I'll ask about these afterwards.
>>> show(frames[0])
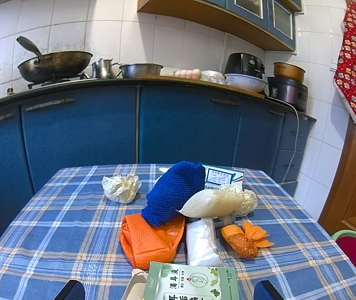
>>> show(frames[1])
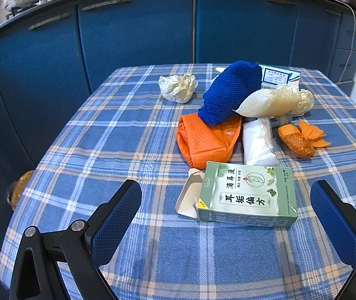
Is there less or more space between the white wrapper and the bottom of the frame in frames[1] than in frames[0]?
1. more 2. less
1
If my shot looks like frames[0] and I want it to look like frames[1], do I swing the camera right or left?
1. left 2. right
1
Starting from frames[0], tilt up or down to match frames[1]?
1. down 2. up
1
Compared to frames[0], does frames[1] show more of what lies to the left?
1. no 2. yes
2
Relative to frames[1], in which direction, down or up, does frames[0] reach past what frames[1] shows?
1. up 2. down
1
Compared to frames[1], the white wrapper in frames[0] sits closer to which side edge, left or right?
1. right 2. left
2
